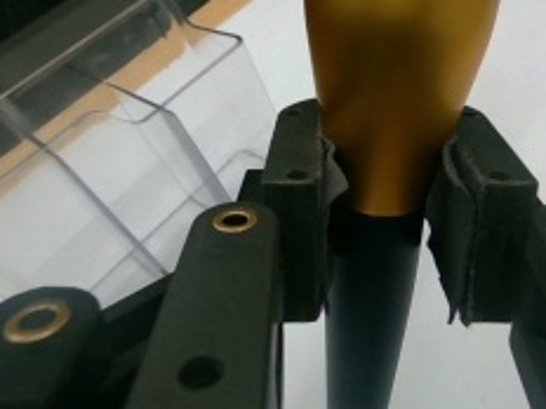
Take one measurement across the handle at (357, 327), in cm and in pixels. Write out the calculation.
Actual size ≈ 1.6 cm
Endpoints: (325, 324), (403, 332)
Apparent size = √((403 − 325)² + (332 − 324)²) = 78 px
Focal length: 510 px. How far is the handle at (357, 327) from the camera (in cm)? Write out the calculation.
Distance = focal length × actual size / apparent size = 510 × 1.6 / 78 = 10.5 cm
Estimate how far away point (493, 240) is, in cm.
8.2
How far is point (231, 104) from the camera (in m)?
0.21
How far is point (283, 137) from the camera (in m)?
0.10
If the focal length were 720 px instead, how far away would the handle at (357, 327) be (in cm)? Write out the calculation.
Distance = focal length × actual size / apparent size = 720 × 1.6 / 78 = 14.8 cm
